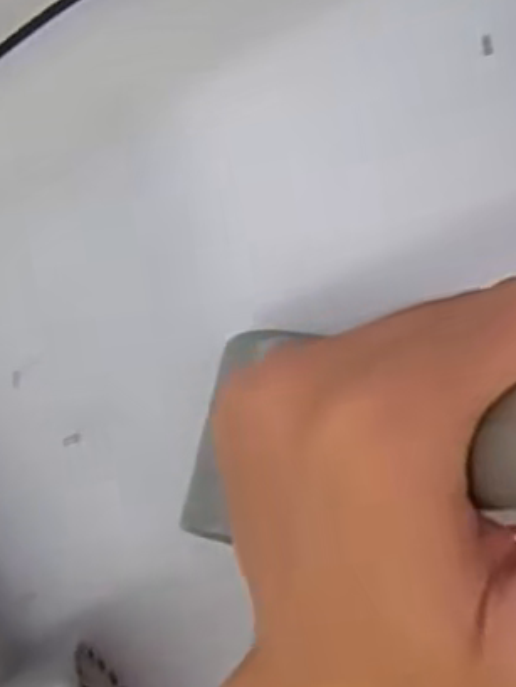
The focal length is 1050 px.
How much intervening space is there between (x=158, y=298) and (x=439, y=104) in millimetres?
102

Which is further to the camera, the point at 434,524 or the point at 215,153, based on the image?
the point at 215,153

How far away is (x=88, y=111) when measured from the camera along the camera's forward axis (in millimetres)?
329

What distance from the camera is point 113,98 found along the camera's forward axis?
328 millimetres

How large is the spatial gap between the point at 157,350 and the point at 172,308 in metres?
0.01

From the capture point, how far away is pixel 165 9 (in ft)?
1.09

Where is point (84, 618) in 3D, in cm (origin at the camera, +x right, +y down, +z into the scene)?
(-5.4, 8.5, 31.7)

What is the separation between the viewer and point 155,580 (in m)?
0.33

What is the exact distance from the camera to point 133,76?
1.077 feet

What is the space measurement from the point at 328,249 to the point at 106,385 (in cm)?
8.2

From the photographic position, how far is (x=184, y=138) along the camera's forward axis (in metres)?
0.33

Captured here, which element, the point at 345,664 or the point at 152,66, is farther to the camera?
the point at 152,66

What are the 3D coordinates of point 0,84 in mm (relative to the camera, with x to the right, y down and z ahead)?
(-82, -82, 334)

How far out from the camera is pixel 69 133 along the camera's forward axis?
0.33m

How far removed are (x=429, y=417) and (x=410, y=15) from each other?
0.18 meters

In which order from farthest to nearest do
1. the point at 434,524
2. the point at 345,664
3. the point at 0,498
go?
the point at 0,498
the point at 345,664
the point at 434,524

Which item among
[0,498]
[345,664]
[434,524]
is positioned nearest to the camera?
[434,524]

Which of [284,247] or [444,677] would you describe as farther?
[284,247]

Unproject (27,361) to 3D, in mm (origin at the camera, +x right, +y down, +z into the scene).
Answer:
(-74, 6, 330)

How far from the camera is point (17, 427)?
1.070ft

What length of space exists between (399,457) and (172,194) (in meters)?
0.17

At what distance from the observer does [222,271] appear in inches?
12.86
